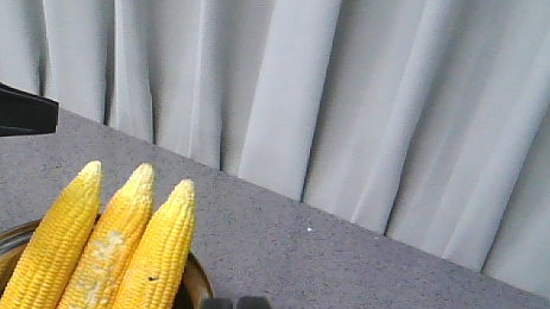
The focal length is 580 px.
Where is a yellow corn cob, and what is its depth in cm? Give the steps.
Pixel: (87, 298)
Edge pixels: (84, 248), (126, 265)
Size in pixels = √((126 - 84)² + (265 - 248)²) = 45 px
True size ≈ 4.1 cm
Depth = focal length · true size / size in pixels = 580 · 4.1 / 45 = 52.8 cm
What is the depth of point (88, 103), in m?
0.927
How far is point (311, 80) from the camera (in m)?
0.709
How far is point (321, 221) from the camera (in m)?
0.799
